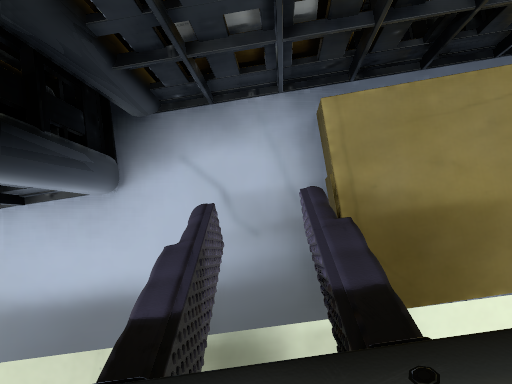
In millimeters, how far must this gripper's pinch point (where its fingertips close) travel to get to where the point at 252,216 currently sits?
71

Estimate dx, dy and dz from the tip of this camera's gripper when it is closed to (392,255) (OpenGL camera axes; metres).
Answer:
(0.075, -0.023, -0.029)

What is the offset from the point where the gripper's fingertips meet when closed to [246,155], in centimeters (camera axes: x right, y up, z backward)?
(-0.9, 3.8, -7.4)

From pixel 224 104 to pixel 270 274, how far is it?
0.391 ft

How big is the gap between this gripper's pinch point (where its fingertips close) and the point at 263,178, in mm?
75

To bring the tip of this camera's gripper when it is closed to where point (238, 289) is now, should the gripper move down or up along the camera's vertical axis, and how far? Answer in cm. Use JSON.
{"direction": "down", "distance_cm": 5.2}

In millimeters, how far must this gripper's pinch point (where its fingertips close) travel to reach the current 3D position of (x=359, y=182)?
69

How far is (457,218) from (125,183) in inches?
8.30

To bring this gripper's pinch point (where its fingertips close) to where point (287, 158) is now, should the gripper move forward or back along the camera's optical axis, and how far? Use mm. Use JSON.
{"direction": "forward", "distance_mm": 72}

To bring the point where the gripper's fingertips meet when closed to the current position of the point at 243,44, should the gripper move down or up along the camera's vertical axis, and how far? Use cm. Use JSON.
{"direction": "up", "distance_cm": 8.5}

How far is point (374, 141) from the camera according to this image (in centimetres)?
24.2

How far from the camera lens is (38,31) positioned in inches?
6.17

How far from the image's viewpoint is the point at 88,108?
0.27 m

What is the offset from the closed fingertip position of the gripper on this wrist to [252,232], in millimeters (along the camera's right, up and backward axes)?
(-5, -14, -70)

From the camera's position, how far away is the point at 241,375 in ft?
0.24

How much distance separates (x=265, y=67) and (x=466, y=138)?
12.5 centimetres

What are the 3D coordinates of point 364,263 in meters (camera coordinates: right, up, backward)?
(0.032, -0.021, -0.124)

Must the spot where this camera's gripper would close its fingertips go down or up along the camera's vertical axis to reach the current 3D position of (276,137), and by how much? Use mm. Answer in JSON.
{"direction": "up", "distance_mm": 50}

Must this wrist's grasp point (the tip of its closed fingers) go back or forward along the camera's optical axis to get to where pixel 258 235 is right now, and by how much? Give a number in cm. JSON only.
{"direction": "forward", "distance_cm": 6.9}

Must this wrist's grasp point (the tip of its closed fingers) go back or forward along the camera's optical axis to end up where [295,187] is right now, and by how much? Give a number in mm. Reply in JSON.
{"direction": "forward", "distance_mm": 70}
